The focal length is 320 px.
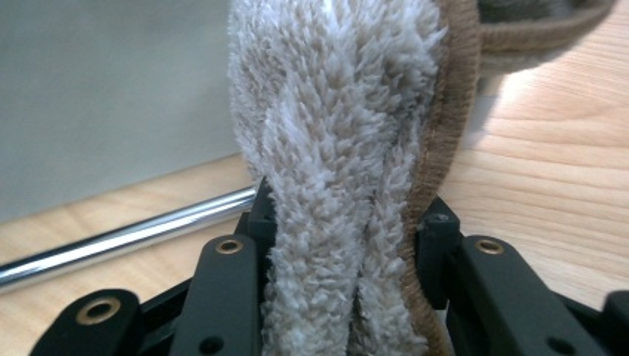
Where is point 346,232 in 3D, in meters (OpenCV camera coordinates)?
(0.007, 0.011, 0.068)

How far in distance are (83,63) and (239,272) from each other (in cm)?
18.9

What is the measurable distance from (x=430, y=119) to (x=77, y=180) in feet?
0.483

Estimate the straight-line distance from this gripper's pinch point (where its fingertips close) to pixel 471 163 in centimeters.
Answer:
6.0

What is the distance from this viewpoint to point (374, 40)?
0.059m

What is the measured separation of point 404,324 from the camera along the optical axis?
0.229 feet

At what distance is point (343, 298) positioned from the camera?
6.9 centimetres

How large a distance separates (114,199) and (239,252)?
9.3 cm

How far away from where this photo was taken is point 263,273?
7.4 cm

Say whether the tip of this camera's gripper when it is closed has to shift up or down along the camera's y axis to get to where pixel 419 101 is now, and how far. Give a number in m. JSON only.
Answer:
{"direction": "up", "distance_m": 0.021}

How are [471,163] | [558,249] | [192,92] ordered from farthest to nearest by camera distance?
[192,92] > [471,163] > [558,249]

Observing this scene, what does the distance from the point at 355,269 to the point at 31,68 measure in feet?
0.724

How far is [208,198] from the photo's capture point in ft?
0.427

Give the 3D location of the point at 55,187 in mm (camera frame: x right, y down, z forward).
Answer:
(-111, 4, 138)

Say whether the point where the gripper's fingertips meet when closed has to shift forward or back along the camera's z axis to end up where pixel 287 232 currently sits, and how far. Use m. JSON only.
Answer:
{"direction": "back", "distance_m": 0.042}

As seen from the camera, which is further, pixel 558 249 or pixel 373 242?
pixel 558 249

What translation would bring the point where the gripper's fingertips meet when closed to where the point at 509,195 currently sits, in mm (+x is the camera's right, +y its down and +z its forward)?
(67, 0, 11)

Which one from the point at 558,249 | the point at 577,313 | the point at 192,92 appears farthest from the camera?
the point at 192,92

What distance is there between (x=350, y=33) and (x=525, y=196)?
0.103 m

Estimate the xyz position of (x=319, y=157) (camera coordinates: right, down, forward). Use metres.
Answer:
(0.001, -0.004, 0.067)

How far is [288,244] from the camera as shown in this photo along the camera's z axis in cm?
7.0

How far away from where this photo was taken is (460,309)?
68 mm

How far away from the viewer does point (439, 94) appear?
61 millimetres

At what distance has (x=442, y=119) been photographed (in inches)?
2.47

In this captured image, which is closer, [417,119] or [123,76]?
[417,119]

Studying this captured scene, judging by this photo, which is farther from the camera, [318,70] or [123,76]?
[123,76]

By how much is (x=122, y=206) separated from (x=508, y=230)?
149 millimetres
